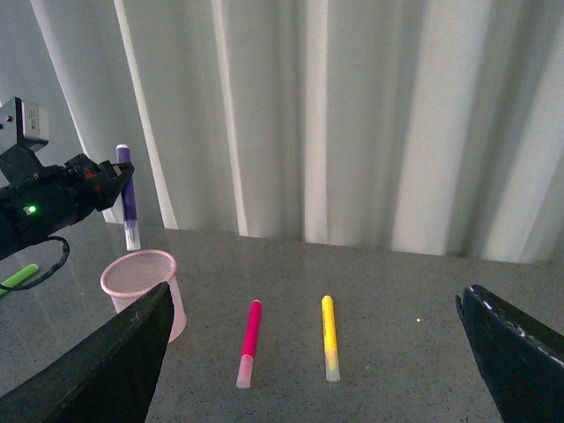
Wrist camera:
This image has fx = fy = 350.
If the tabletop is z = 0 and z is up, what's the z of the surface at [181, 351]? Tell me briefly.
Measured up from the tabletop, the surface at [181, 351] is at 0 mm.
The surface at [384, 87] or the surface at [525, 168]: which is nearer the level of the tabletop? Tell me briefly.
Of the surface at [384, 87] and the surface at [525, 168], the surface at [525, 168] is lower.
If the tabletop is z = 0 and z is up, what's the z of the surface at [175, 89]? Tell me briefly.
Measured up from the tabletop, the surface at [175, 89] is at 282 mm.
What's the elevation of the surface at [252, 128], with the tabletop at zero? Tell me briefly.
The surface at [252, 128] is 219 mm above the tabletop.
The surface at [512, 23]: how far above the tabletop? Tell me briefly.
The surface at [512, 23] is 365 mm above the tabletop.
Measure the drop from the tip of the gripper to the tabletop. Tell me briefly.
The tool tip's height over the tabletop is 297 mm.
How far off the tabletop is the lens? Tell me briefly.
The lens's height over the tabletop is 364 mm.
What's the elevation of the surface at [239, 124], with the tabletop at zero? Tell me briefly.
Relative to the tabletop, the height of the surface at [239, 124] is 228 mm.
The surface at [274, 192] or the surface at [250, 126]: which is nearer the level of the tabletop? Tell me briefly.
The one that's lower is the surface at [274, 192].
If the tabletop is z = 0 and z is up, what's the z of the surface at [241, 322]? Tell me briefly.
Measured up from the tabletop, the surface at [241, 322] is at 0 mm.
